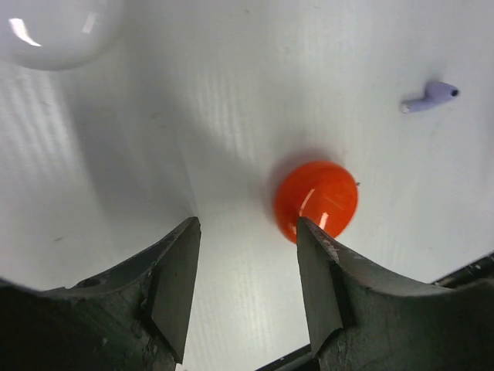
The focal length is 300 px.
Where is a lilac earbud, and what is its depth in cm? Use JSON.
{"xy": [440, 92], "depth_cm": 17.3}
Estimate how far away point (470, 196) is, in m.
0.244
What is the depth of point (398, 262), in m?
0.238
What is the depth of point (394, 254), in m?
0.232
